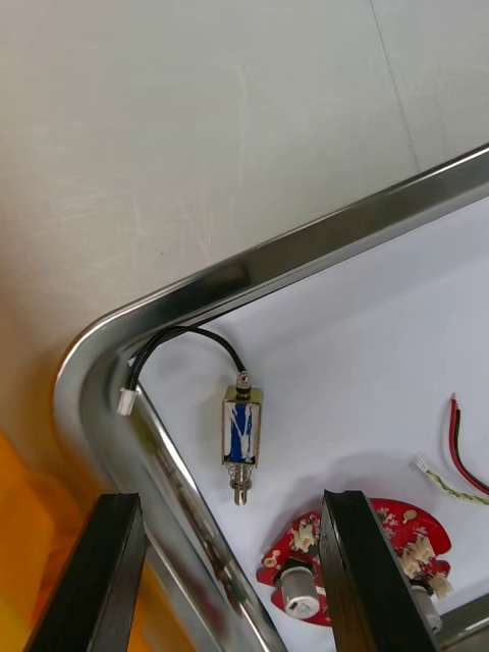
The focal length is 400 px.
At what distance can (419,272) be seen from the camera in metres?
0.170

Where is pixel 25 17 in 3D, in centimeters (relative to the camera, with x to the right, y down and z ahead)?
(-7.0, -10.0, 13.3)

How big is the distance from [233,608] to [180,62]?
0.236m

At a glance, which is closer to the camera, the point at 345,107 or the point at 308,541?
the point at 345,107

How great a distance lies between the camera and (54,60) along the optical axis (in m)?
0.137

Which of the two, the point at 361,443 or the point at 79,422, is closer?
the point at 79,422

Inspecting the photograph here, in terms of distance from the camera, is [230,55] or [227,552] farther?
[227,552]

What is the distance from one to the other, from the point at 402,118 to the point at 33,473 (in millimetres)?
209

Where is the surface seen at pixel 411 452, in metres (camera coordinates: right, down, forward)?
(0.085, 0.066, 0.191)

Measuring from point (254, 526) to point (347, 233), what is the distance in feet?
0.466

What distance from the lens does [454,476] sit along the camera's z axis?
0.650ft

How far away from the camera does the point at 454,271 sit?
173 millimetres

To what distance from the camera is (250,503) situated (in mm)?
186

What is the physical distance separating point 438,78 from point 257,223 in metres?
0.091

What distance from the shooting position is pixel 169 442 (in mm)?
171

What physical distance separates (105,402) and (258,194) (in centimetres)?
9.8

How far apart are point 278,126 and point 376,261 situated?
6.7 centimetres

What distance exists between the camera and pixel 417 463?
0.193m

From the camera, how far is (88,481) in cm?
14.5

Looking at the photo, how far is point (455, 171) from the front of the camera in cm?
13.1

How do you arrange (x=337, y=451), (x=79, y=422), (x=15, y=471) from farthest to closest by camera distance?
(x=337, y=451) > (x=15, y=471) > (x=79, y=422)

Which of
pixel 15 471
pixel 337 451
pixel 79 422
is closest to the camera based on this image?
pixel 79 422

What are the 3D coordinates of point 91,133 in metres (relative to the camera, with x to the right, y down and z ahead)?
(-0.052, -0.066, 0.144)
